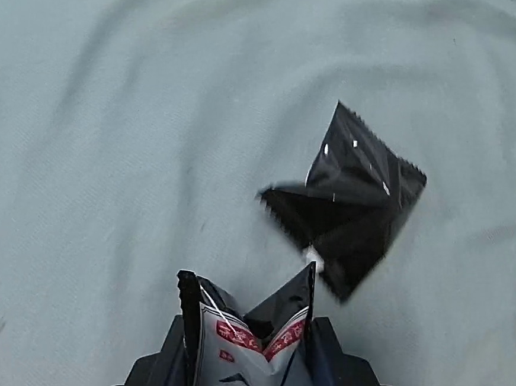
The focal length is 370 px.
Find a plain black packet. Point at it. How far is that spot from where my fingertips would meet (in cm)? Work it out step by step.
Where the fingertips would meet: at (253, 328), depth ≈ 13.1 cm
Plain black packet: at (353, 213), depth ≈ 13.2 cm
Ahead = object depth - fingertip depth = 13.2 - 13.1 = 0.1 cm
Right of the fingertips ≈ 3.7 cm
Down from the fingertips ≈ -4.2 cm
Total distance = sqrt(ahead^2 + right^2 + down^2) = sqrt(0.1^2 + 3.7^2 + (-4.2)^2) = 5.6 cm
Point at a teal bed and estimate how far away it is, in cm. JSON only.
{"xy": [80, 95], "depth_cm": 15.2}
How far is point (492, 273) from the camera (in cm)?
15.8
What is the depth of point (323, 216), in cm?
13.4
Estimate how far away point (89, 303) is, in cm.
12.7
